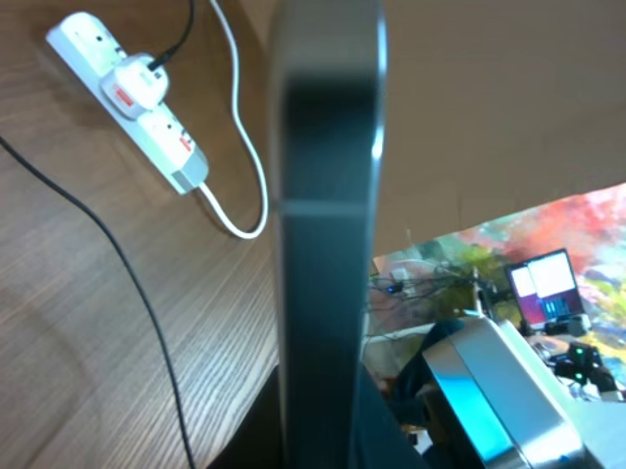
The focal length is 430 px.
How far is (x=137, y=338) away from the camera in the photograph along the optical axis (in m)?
0.40

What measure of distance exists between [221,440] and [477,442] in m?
0.41

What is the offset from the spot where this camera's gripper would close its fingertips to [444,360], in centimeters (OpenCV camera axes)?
(3.7, 0.2, 2.6)

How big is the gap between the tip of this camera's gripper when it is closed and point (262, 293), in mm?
502

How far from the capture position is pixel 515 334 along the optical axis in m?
0.12

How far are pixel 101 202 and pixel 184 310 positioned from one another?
0.460ft

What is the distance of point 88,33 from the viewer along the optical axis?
0.42 meters

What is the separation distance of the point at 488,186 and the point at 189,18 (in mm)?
607

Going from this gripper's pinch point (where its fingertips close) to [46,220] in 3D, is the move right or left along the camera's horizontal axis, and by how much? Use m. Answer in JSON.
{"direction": "left", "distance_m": 0.224}

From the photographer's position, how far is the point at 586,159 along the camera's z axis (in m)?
0.74

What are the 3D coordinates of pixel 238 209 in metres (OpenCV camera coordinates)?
(-0.105, -0.036, 0.596)

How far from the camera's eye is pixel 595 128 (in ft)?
2.35

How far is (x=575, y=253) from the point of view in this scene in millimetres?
2308

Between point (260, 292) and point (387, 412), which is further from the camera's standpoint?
point (260, 292)

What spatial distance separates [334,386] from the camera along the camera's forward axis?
5.8 cm

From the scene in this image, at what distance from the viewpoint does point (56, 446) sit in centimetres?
31.4

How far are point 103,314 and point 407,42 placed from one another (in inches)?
25.47

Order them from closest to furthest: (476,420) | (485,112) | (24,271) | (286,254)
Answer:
(286,254) < (476,420) < (24,271) < (485,112)

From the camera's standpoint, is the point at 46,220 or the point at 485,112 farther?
the point at 485,112

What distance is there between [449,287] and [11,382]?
2.50 metres

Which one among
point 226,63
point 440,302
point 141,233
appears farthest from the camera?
point 440,302

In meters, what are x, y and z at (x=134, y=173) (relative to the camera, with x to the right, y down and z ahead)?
(-0.190, -0.065, 0.453)

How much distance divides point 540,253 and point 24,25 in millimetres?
2539

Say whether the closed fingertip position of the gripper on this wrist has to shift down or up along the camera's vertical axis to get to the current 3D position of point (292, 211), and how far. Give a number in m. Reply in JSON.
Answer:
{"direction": "up", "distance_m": 0.036}

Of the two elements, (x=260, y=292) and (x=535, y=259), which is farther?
(x=535, y=259)

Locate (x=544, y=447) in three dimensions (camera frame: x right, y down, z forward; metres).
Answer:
(0.055, 0.051, 0.098)

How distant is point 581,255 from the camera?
2.30 m
